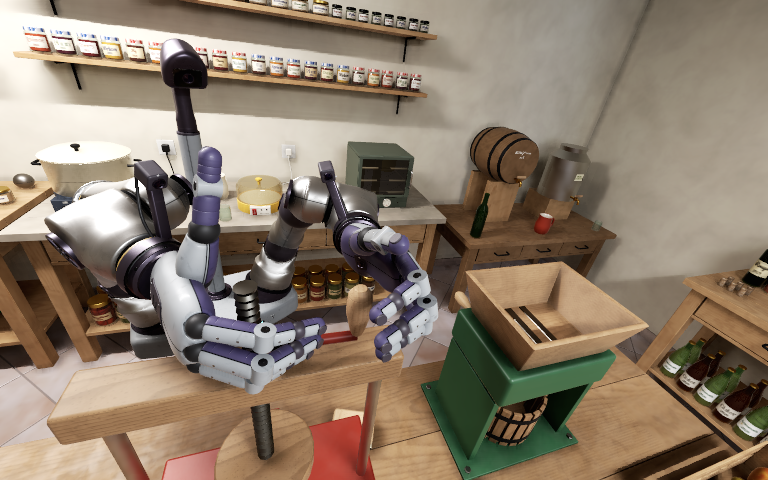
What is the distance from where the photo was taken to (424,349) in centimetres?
201.6

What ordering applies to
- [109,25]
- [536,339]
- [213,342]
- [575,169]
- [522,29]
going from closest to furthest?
1. [213,342]
2. [536,339]
3. [109,25]
4. [522,29]
5. [575,169]

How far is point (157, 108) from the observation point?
1681 mm

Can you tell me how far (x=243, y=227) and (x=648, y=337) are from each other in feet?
9.363

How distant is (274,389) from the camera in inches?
11.80

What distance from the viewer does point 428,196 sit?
8.135 ft

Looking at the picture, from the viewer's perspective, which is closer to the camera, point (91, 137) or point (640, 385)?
point (640, 385)

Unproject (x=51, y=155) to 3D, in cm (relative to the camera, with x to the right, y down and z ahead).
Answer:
(-139.1, -35.4, 132.0)

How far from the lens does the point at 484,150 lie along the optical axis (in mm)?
2131

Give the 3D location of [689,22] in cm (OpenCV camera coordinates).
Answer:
(194.4, -138.4, 200.7)

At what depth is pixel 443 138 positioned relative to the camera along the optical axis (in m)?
2.269

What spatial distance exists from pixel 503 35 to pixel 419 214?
1.303m

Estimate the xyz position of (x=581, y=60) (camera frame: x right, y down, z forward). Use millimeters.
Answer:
(1432, -1301, 2287)

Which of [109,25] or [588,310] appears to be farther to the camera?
[109,25]

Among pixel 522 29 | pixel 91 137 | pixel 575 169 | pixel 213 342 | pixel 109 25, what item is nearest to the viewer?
pixel 213 342

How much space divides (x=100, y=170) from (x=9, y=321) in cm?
83.2

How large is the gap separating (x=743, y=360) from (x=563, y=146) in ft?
5.473

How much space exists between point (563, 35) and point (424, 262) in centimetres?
182.0

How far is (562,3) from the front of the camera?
6.701 ft

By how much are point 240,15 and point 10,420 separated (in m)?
2.151

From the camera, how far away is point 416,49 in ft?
6.294

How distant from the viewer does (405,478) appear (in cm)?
62.0
